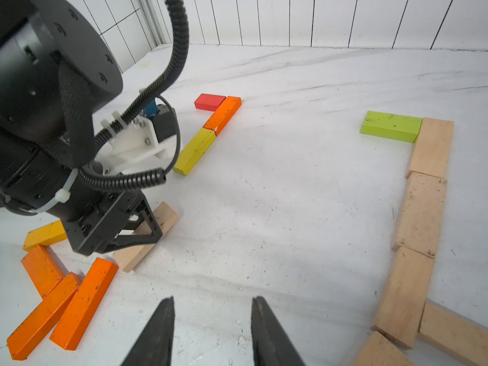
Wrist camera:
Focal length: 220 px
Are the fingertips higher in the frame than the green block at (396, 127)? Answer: no
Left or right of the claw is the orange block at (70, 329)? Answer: left
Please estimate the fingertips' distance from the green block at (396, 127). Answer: 0.323 meters
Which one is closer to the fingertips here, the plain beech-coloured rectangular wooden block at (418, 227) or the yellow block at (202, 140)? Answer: the plain beech-coloured rectangular wooden block
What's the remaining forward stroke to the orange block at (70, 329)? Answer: 0.085 meters
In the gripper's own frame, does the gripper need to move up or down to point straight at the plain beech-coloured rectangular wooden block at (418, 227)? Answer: down
